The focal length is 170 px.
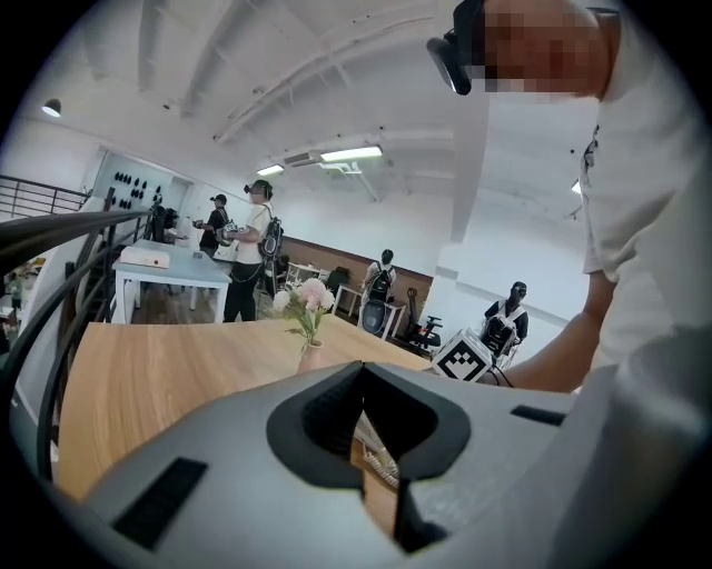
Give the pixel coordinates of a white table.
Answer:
(167, 267)

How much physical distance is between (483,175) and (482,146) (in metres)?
2.134

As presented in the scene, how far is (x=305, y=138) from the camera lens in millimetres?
2795

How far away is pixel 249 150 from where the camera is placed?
11.571ft

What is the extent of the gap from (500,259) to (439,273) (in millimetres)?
1150

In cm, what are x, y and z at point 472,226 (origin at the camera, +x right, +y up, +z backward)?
(211.4, 103.8, -270.8)

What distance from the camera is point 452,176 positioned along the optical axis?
2446mm

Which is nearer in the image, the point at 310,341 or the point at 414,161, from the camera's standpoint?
the point at 310,341

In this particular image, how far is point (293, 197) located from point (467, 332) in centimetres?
599.0

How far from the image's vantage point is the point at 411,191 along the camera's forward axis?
3.366 meters

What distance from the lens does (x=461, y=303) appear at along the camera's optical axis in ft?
9.143

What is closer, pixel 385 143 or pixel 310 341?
pixel 310 341

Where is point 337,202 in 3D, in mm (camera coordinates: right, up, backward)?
(-562, 2092, -4186)

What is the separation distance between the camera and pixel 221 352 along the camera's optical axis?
0.402m

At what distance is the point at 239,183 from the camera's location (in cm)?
405.8

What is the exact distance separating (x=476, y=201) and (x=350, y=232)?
2.787m

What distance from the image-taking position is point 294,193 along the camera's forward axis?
4.954 meters

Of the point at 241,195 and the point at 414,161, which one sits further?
the point at 241,195
